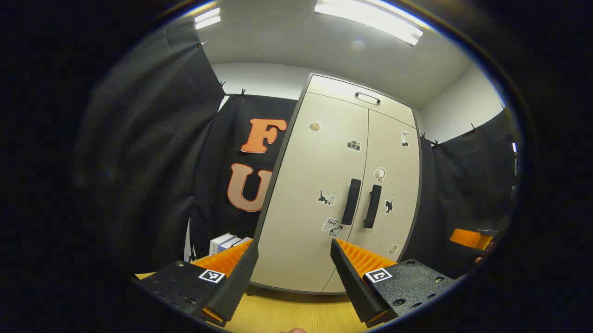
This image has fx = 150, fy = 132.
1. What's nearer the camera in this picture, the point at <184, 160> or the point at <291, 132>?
The point at <291, 132>.
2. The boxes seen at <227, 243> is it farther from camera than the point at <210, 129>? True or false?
False.
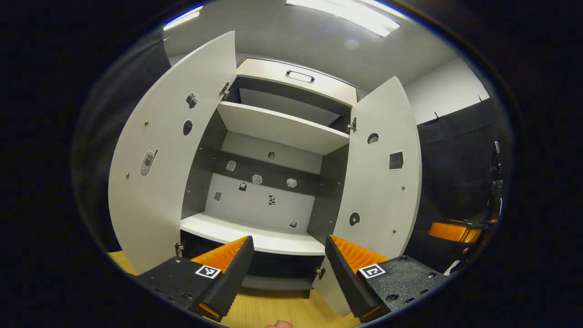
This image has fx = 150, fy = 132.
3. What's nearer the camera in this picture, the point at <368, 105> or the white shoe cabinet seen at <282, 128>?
The point at <368, 105>.
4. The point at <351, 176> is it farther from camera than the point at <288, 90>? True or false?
False.
